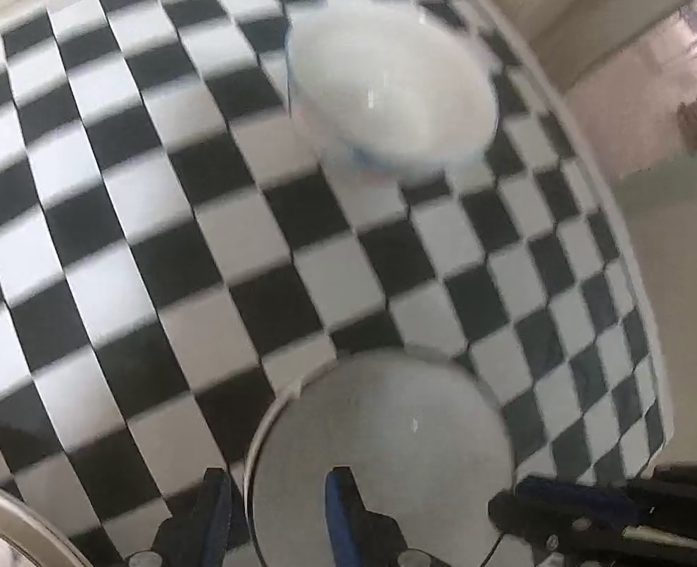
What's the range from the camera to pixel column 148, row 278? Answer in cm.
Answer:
21.7cm.
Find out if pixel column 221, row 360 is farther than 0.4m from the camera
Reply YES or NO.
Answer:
NO.
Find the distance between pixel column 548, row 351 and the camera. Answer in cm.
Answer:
29.4cm.
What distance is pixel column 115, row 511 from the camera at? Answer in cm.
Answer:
18.4cm.
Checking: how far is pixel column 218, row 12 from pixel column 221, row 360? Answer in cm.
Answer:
25.0cm.
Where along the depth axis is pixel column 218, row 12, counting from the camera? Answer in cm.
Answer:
26.3cm.
